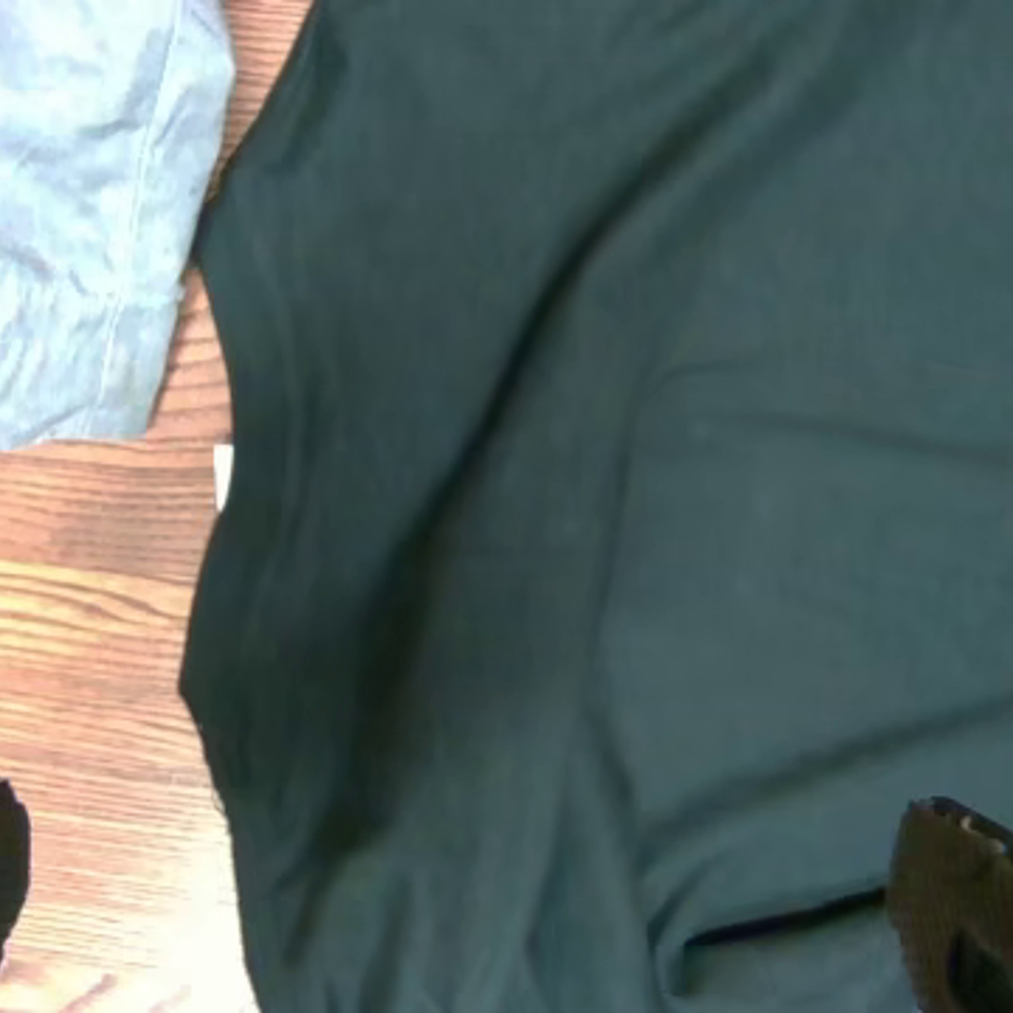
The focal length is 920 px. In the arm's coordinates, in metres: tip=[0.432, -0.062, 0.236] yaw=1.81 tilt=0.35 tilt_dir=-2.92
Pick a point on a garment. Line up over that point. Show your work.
Garment: at (789, 325)
Spot straight below the gripper: (457, 529)
Error right in the image ≈ 0.117 m
Error up in the image ≈ 0.074 m
Image right, in the arm's axes = (cos(yaw), sin(yaw)) = (cos(1.81), sin(1.81)) = (-0.237, 0.972)
Image up, in the arm's axes = (-sin(yaw), cos(yaw)) = (-0.972, -0.237)
Move = error right × image right + error up × image up = 0.117 × (-0.237, 0.972) + 0.074 × (-0.972, -0.237) = (-0.100, 0.096) m
Goal = tip + move = (0.432, -0.062) + (-0.100, 0.096) = (0.332, 0.034) m
Distance to move = √((-0.100)² + 0.096²) = 0.139 m
Lined up before moving (within 0.02 m)? 0.139 ≥ 0.02, so no
